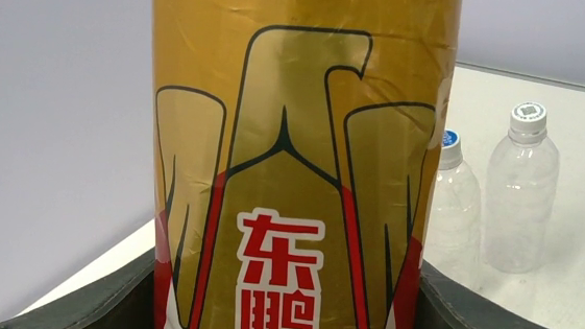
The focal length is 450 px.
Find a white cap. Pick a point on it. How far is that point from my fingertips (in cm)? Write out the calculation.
Where the fingertips would meet: at (286, 247), depth: about 14.9 cm
White cap: at (530, 112), depth: about 40.0 cm
Ahead = object depth - fingertip depth = 40.0 - 14.9 = 25.1 cm
Right of the fingertips: about 20.9 cm
Down from the fingertips: about -9.1 cm
Straight-line distance = sqrt(ahead^2 + right^2 + down^2) = sqrt(25.1^2 + 20.9^2 + (-9.1)^2) = 33.9 cm
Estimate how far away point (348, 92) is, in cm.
7.7
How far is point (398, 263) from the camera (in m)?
0.09
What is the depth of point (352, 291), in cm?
8.7
